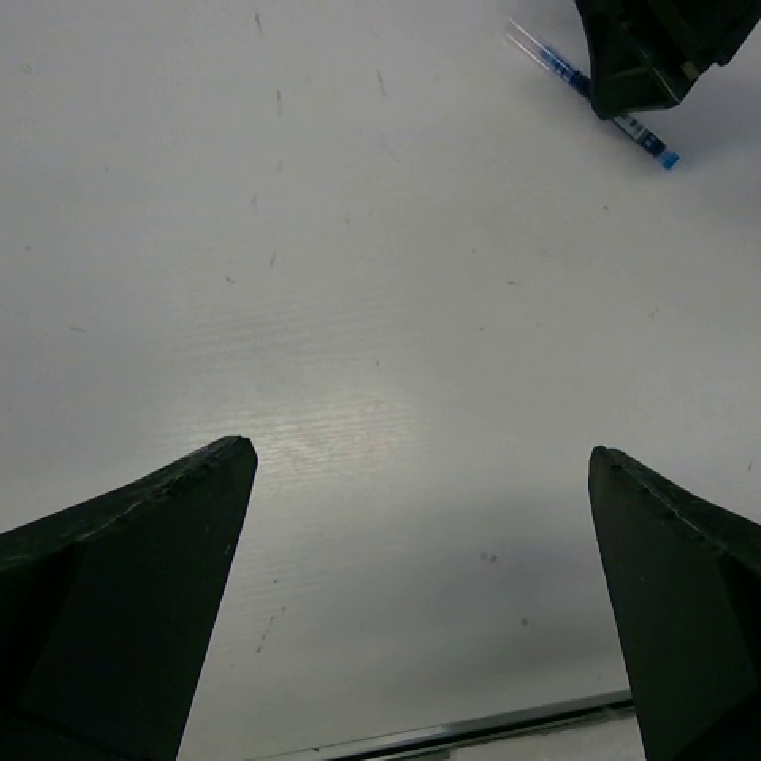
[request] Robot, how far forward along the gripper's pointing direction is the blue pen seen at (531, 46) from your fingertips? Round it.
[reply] 33 centimetres.
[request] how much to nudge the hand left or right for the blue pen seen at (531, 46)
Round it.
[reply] 6 centimetres right.
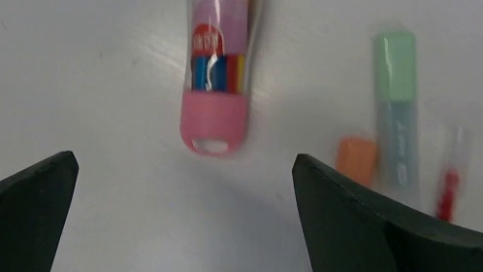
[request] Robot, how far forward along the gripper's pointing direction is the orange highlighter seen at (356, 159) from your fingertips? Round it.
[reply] 5 centimetres.
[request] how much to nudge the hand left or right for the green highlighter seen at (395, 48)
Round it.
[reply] 13 centimetres right.
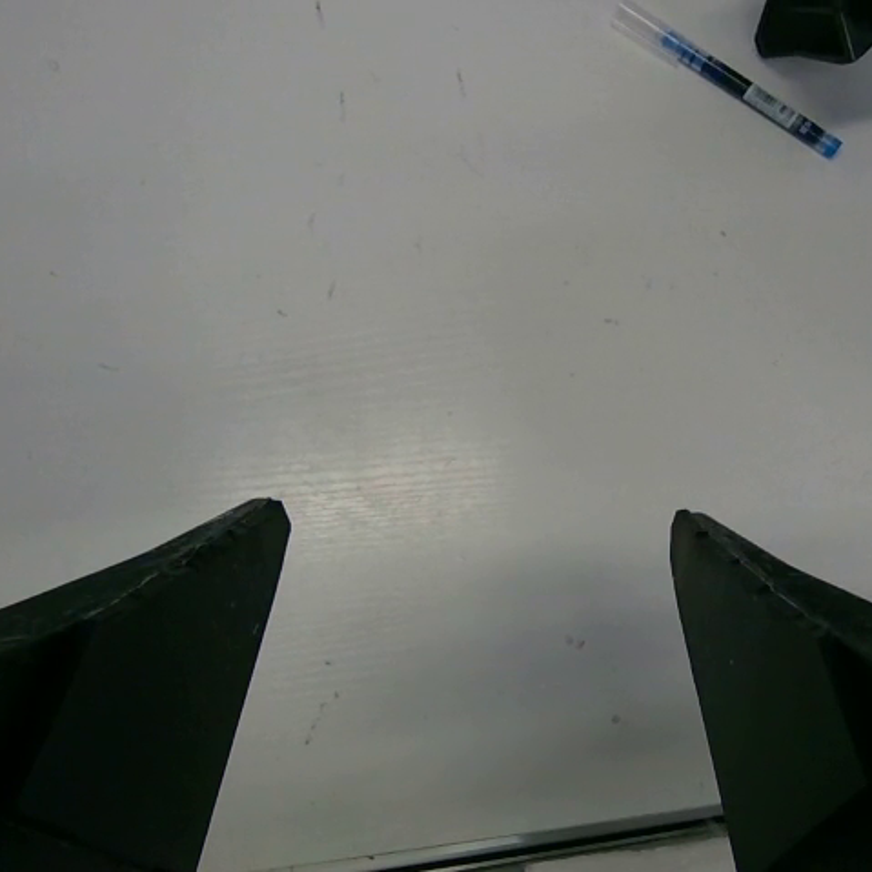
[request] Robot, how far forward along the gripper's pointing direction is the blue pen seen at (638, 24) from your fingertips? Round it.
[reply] 34 centimetres.
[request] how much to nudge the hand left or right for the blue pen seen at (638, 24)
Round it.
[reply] 8 centimetres right.
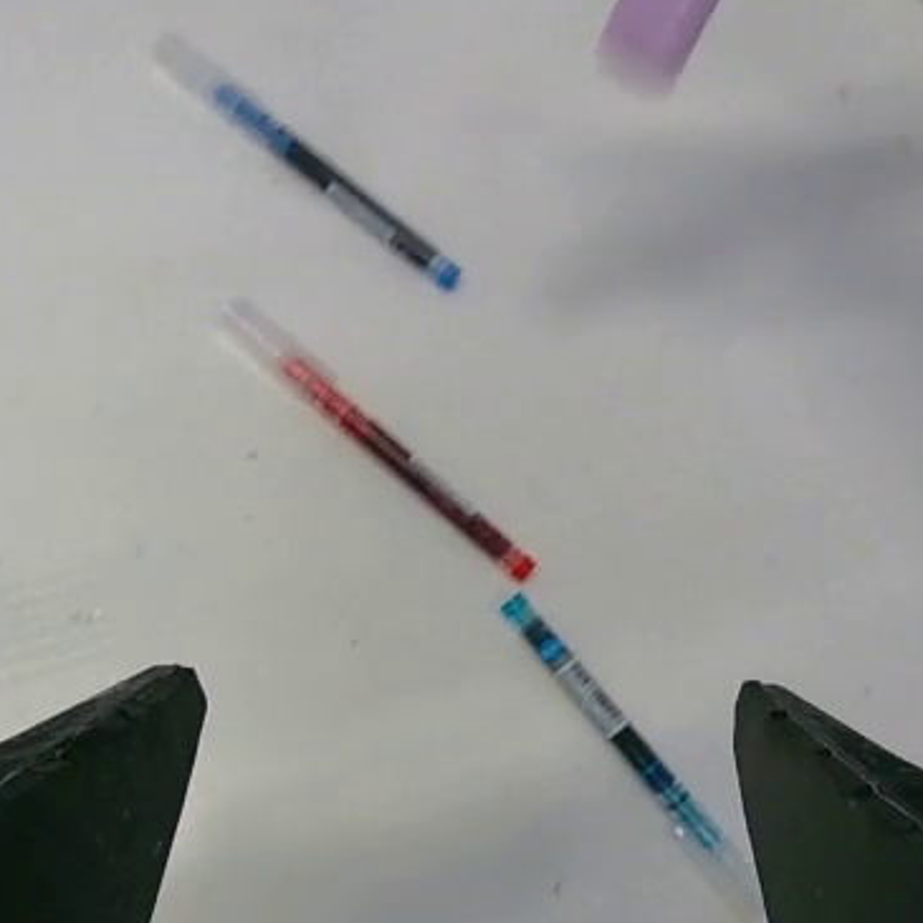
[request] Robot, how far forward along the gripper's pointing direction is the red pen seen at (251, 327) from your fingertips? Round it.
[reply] 21 centimetres.
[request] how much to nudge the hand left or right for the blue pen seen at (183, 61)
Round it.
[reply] 12 centimetres left.
